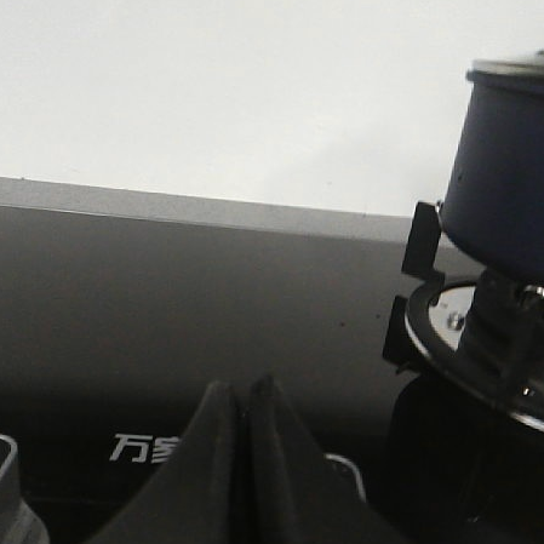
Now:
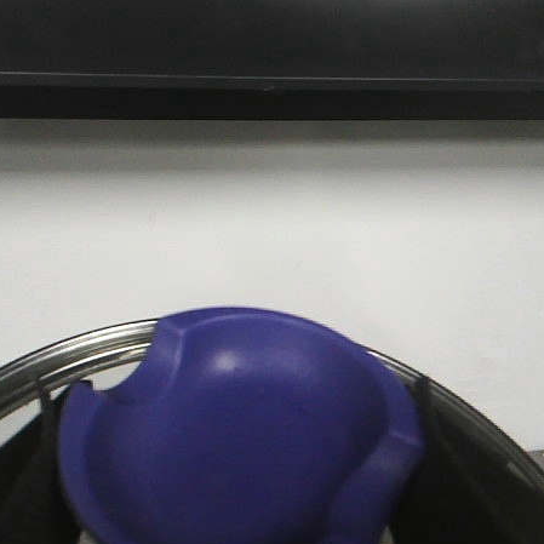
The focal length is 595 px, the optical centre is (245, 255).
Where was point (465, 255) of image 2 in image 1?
[540, 13]
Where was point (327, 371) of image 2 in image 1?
out of view
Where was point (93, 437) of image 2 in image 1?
on the gripper
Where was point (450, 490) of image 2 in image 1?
on the gripper
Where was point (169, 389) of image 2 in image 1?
out of view
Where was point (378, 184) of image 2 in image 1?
out of view
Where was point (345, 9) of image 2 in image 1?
out of view
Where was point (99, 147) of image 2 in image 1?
out of view
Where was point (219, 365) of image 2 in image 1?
out of view
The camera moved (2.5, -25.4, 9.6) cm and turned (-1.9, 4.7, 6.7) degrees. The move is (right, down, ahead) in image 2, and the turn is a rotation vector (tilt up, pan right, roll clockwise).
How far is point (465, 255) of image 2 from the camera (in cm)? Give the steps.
Match in image 1: (540, 13)
Lens distortion: small
Without the rotation = (540, 13) rotated by (1.9, -4.7, -6.7) degrees = (455, -31)
Disparity in y = -31 − 255 = -286 px
Pixels from centre = -31 − 255 = -286 px
Depth = (focal length × move down − pixels from centre × move ahead) ÷ disparity = (595 × (-25.4) − (-286) × 9.6) ÷ (-286) = (-15113 − (-2745.6)) ÷ (-286) = -12367.4 ÷ (-286) = 43.2 cm
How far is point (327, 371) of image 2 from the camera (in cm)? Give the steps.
Match in image 1: out of view, so can't triangulate
Depth ≈ 11.9 cm
